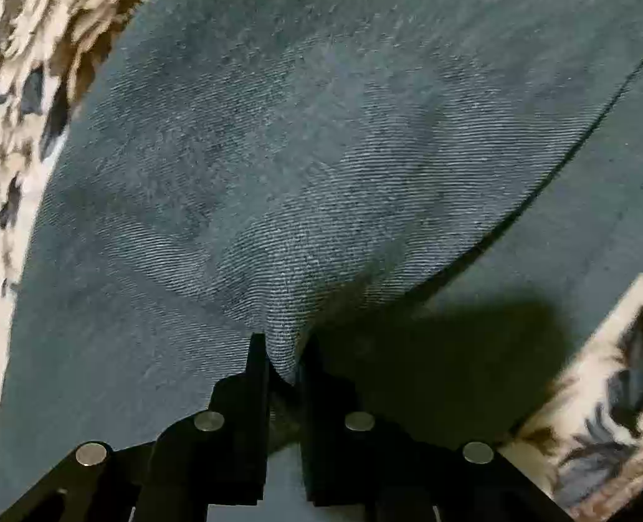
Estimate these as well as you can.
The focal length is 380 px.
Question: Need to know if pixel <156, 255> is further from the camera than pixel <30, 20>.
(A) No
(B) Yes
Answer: A

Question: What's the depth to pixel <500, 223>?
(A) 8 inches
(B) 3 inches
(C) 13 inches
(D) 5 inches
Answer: D

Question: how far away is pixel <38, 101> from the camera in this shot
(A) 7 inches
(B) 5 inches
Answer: A

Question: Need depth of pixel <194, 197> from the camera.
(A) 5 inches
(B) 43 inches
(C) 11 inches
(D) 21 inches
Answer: A

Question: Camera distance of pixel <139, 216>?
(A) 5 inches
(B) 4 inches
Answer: A

